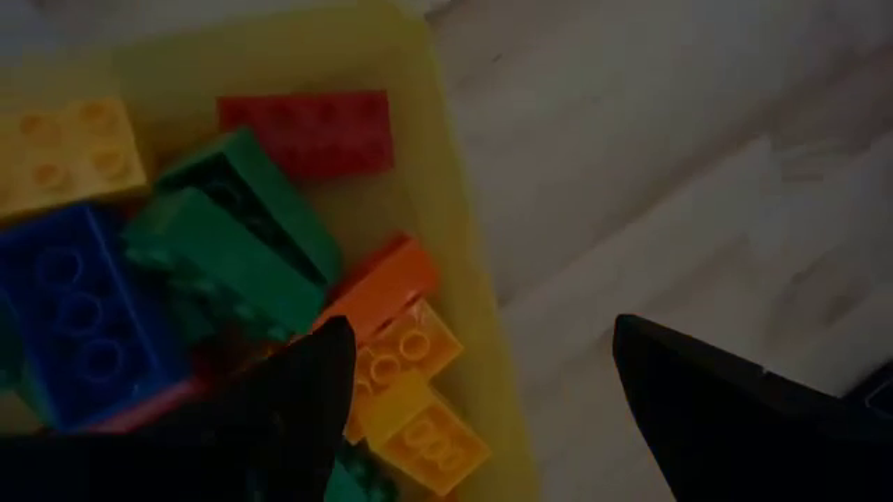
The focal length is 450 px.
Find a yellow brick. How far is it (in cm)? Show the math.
Position in the image: (73, 161)
Endpoints: (57, 110), (76, 199)
Size in pixels = sqrt((76 - 57)**2 + (199 - 110)**2) = 91 px
Actual size ~ 2.6 cm
Depth = focal length * actual size / size in pixels = 450 * 2.6 / 91 = 12.9 cm
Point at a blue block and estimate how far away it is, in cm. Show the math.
Position in the image: (103, 347)
Endpoints: (37, 219), (127, 406)
Size in pixels = sqrt((127 - 37)**2 + (406 - 219)**2) = 208 px
Actual size ~ 6.1 cm
Depth = focal length * actual size / size in pixels = 450 * 6.1 / 208 = 13.2 cm
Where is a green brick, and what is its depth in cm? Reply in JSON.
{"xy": [187, 239], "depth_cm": 13.6}
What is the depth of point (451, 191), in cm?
21.6
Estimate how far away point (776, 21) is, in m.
0.248
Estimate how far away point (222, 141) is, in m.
0.142
